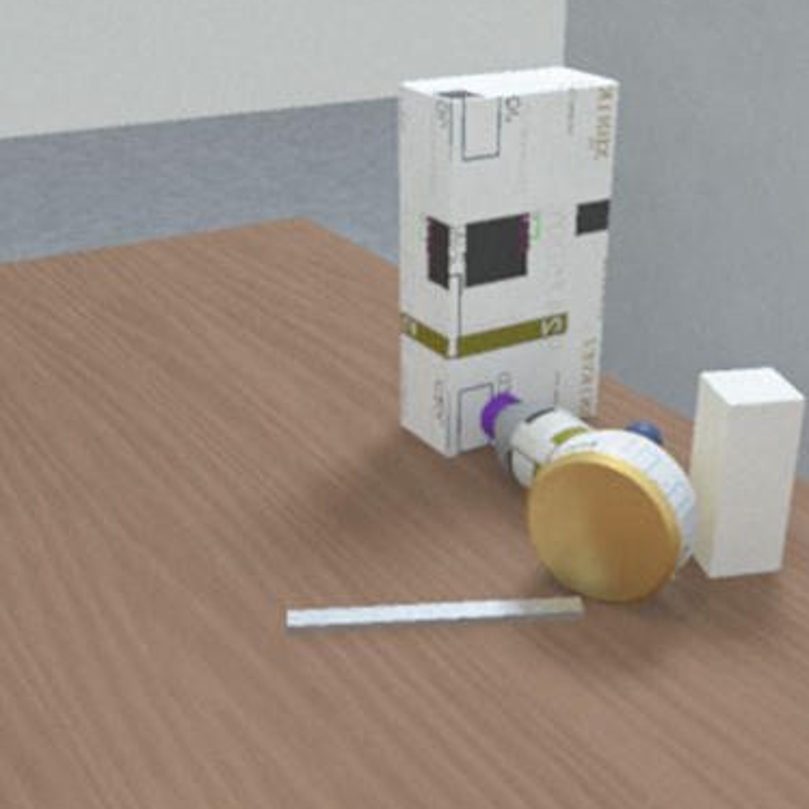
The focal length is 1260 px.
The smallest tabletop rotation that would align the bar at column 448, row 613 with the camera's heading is 87°.
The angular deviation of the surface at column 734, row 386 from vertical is 89°.
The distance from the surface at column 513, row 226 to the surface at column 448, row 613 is 24.8cm.
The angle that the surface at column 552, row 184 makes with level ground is 90°.
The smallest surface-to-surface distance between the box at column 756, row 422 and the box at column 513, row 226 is 15.5cm.
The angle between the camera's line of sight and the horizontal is 25°.
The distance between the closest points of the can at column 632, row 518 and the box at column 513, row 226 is 12.7cm.
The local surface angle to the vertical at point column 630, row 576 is 0°.
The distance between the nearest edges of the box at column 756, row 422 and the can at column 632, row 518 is 2.0cm.
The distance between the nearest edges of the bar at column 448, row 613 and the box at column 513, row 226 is 17.0cm.
